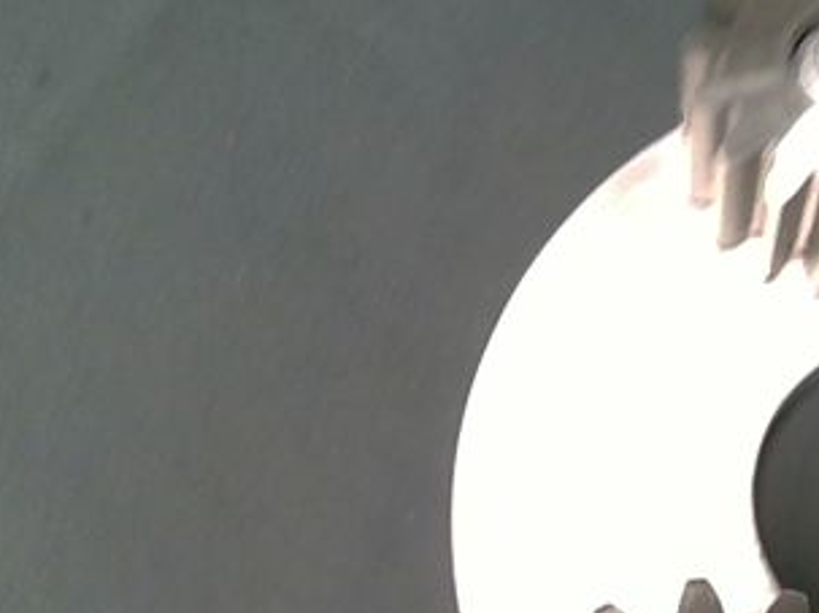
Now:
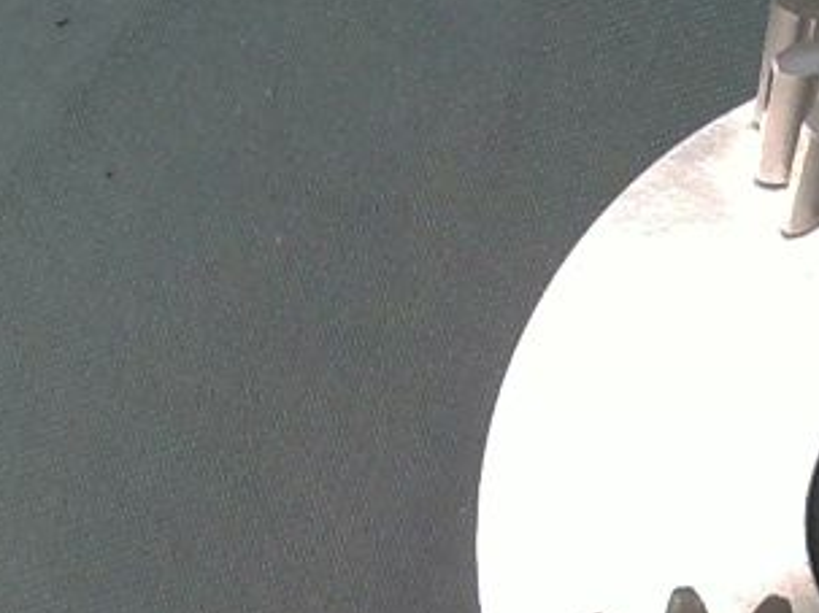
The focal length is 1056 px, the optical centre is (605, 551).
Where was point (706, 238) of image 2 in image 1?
[652, 246]
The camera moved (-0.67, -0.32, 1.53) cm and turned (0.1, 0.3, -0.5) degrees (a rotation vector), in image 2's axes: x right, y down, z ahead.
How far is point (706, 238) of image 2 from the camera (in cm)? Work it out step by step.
Same point in image 1: (652, 246)
Lens distortion: small
With the camera's turn undone = (652, 246) rotated by (-0.1, -0.3, 0.5) degrees = (649, 248)
Parallax in x = 649 − 706 = -57 px
Pixels from centre = 649 − 605 = 44 px
Depth = (focal length × move right − pixels from centre × move ahead) / parallax = (1056 × (-0.67) − 44 × 1.53) / (-57) = (-707.52 − 67.32) / (-57) = -774.84 / (-57) = 13.6 cm
